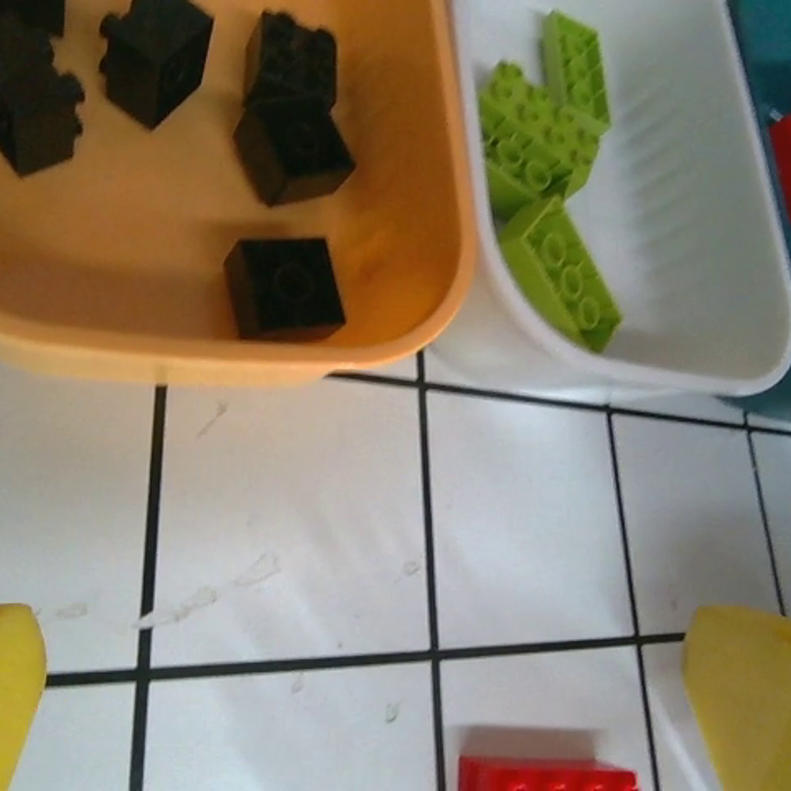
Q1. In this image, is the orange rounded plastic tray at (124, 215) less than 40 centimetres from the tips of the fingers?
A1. yes

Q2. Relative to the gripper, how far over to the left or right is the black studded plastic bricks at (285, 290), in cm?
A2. 2.3 centimetres to the left, roughly.

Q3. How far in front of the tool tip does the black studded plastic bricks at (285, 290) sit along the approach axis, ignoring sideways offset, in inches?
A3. Roughly 5.4 inches ahead of the tips.

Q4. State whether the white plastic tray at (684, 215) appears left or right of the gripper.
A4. For the white plastic tray at (684, 215), it's right.

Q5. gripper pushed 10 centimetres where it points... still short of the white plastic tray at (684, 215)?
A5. yes

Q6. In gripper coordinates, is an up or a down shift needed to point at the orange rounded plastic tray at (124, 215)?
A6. It's up in the gripper's frame.

